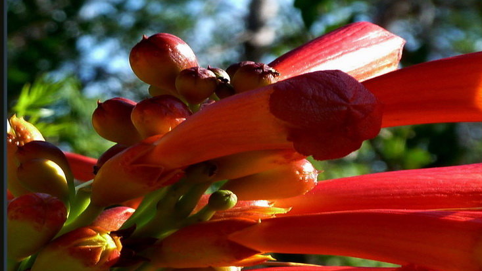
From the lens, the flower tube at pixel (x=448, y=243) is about 17.1 cm away.
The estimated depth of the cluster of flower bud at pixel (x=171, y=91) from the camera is 19.3 cm.
